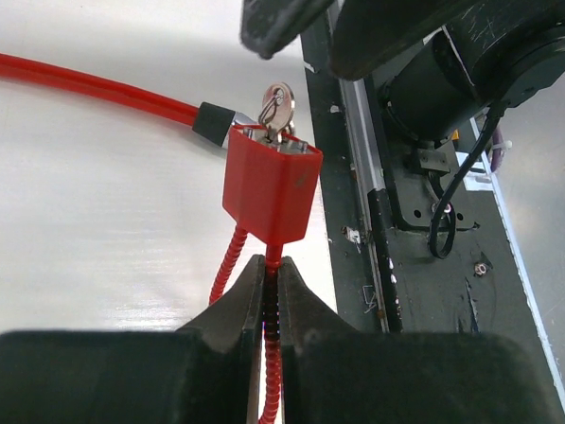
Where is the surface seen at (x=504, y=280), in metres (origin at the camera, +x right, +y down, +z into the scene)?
(0.170, 0.052, 0.279)

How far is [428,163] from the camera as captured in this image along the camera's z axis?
0.28 metres

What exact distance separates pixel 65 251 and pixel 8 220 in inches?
1.25

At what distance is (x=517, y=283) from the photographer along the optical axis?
0.28 m

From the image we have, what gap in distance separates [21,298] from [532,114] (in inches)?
18.39

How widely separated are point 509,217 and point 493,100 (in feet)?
0.43

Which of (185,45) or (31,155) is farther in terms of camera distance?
(185,45)

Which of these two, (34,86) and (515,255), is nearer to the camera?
(34,86)

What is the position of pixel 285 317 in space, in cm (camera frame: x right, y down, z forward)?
(0.1, 2.4, 8.5)

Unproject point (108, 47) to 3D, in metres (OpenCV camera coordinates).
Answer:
(-0.115, -0.108, 0.241)

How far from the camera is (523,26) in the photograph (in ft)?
0.60

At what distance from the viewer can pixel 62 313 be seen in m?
0.18

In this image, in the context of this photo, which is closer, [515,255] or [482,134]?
[482,134]

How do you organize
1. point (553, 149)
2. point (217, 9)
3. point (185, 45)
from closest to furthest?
point (185, 45)
point (217, 9)
point (553, 149)

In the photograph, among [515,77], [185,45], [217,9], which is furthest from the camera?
[217,9]

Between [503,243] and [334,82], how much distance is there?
0.639 feet

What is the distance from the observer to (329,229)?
0.883 ft

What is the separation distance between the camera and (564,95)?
16.74 inches

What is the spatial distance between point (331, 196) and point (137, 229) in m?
0.14

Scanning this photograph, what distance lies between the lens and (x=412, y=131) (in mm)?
282

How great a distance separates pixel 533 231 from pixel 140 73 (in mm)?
338

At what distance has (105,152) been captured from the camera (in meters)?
0.21

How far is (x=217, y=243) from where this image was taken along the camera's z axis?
217 mm
